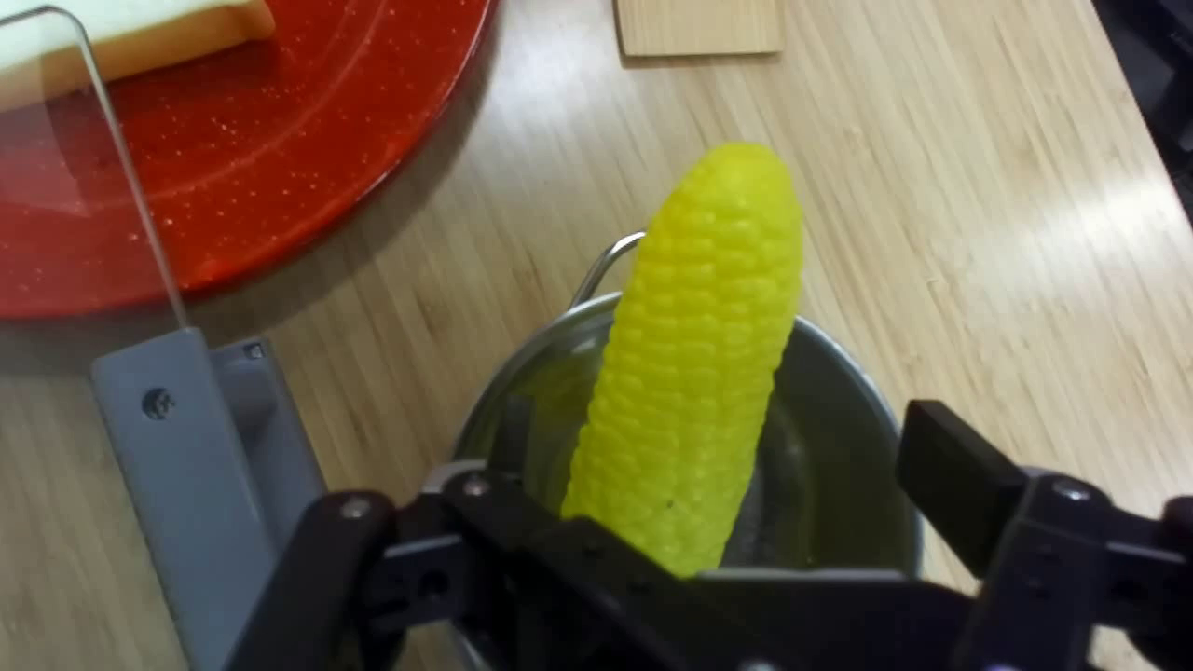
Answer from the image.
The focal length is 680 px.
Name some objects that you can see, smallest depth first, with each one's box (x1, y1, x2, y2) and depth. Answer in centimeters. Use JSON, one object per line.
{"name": "yellow corn cob", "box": [562, 144, 802, 576], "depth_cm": 14.0}
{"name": "red plate", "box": [0, 0, 495, 318], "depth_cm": 20.1}
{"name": "metal pot", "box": [457, 232, 921, 574], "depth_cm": 20.3}

